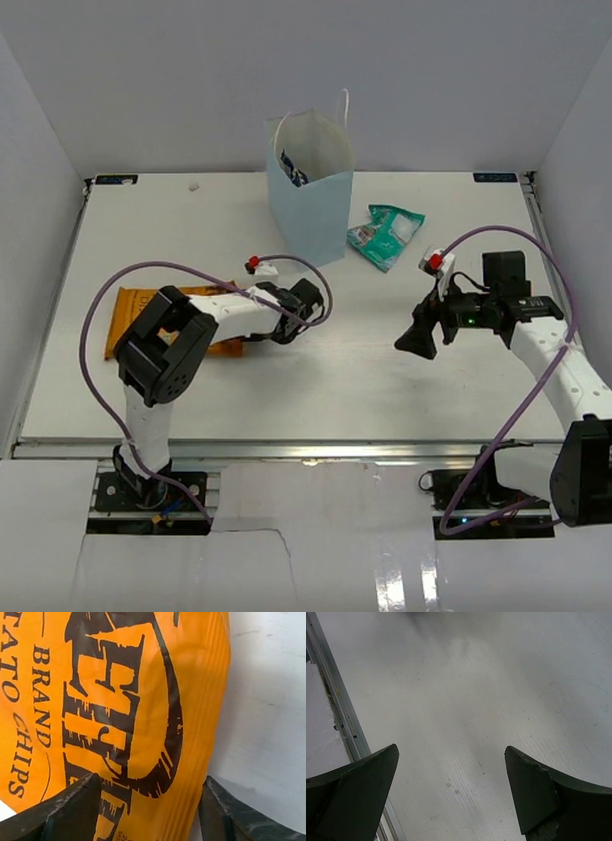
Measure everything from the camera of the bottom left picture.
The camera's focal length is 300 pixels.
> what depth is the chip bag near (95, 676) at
approximately 5.4 inches
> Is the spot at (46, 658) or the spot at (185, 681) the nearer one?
the spot at (185, 681)
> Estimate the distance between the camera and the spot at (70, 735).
approximately 5.8 inches
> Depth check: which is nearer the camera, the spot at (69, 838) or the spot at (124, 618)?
the spot at (69, 838)
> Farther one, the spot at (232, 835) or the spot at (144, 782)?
the spot at (144, 782)
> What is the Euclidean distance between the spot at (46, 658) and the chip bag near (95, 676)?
approximately 1.2 inches
